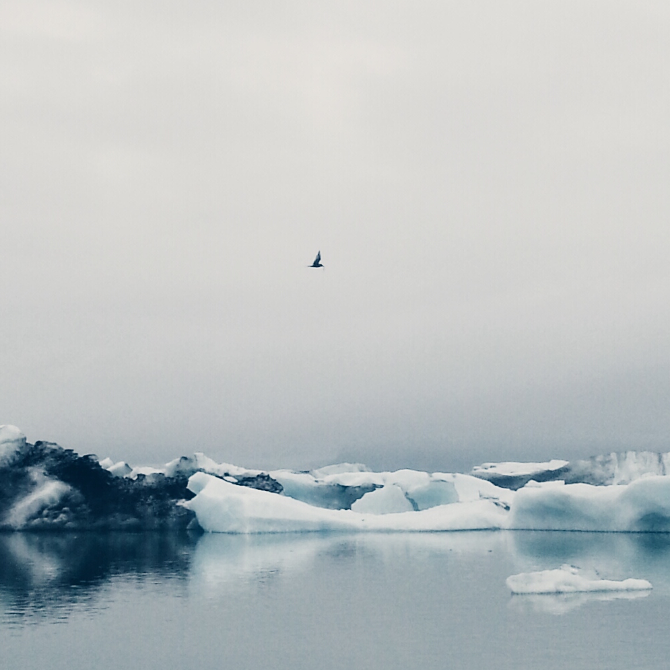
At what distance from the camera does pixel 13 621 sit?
62.9 feet

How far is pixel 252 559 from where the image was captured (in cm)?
3902

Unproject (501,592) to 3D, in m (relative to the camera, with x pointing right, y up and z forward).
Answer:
(3.95, -6.22, 24.47)

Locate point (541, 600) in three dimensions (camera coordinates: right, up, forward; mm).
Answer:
(4442, -5833, 22311)

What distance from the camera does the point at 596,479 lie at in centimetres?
6936

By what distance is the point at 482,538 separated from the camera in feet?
178

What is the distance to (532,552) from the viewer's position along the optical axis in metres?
40.0

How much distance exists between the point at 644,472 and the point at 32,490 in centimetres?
3710

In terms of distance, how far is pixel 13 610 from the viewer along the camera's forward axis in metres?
21.0

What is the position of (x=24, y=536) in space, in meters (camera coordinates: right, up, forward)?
(-17.57, -11.62, 57.85)

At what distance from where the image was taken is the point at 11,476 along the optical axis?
55.4 m

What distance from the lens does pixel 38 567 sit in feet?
111

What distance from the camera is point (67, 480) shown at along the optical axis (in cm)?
5670
